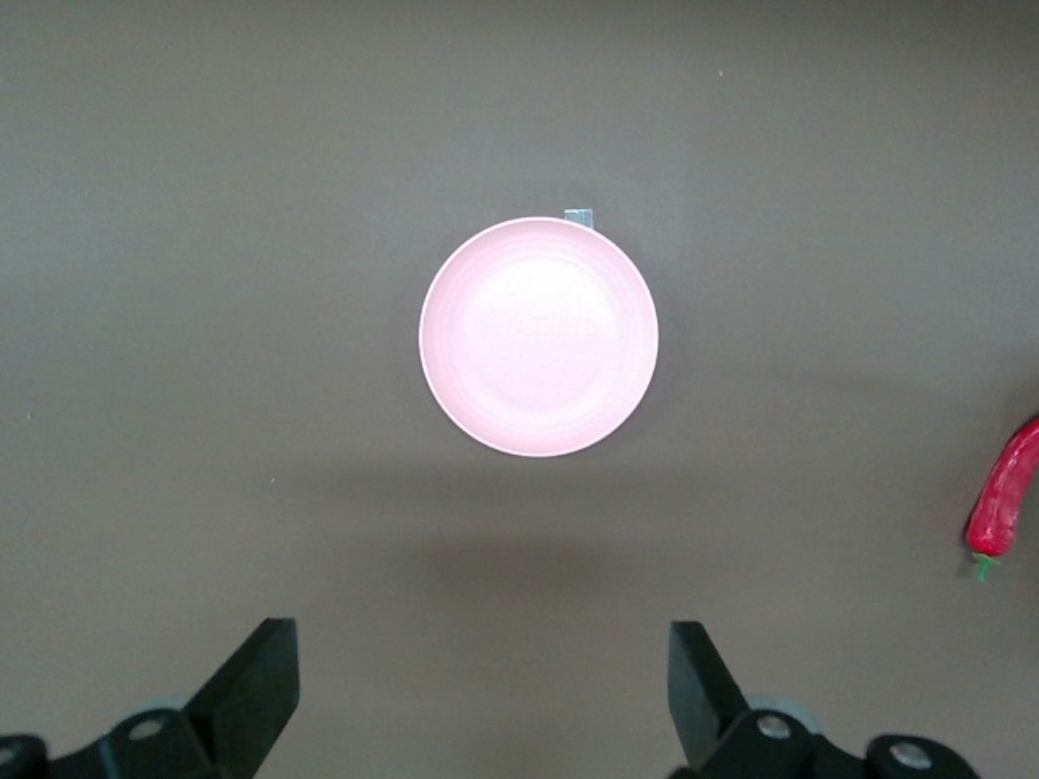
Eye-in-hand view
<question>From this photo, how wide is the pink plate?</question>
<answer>0.20 m</answer>
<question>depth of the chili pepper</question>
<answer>0.54 m</answer>
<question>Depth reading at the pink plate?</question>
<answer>0.54 m</answer>
